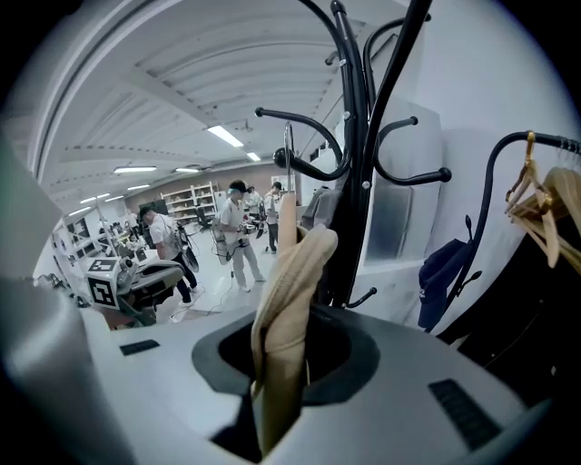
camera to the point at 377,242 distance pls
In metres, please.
Roughly 0.493 meters
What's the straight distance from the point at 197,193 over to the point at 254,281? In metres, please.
Roughly 4.448 meters
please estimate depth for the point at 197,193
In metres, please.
Roughly 4.609 meters
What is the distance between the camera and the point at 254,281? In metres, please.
Roughly 2.329 meters
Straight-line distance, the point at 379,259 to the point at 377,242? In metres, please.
Roughly 0.084 meters
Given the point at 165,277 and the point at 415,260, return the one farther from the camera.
The point at 415,260
